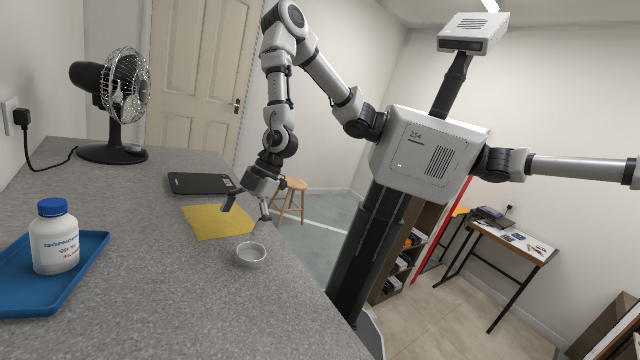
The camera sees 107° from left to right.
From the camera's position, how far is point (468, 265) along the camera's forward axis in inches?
100.91

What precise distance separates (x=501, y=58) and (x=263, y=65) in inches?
111.69

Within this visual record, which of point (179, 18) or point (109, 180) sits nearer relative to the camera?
point (109, 180)

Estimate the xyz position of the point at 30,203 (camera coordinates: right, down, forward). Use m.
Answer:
(-0.695, 0.056, 0.569)

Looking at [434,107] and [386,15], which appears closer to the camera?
[434,107]

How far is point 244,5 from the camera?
6.678 feet

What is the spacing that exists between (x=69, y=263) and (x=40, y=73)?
31.94 inches

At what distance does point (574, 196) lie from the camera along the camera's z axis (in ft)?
6.469

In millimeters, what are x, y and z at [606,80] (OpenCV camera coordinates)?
(2241, -778, 1854)

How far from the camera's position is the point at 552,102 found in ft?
6.844

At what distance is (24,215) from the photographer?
53.2cm

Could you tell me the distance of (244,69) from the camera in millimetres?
2245

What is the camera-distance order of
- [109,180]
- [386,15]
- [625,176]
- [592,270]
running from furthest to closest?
[386,15], [592,270], [109,180], [625,176]

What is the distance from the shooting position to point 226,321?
17.66 inches

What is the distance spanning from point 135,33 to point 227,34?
2.170 ft

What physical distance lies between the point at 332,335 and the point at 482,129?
268.2 centimetres

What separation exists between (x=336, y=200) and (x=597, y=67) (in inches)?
111.69

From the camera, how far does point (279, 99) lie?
54.6 centimetres

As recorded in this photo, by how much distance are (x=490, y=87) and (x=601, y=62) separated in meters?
0.738

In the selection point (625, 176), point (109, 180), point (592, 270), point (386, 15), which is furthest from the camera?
point (386, 15)

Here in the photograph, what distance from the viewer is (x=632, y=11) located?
5.376 ft

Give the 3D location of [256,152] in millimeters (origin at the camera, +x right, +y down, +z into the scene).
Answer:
(-722, -313, 2694)
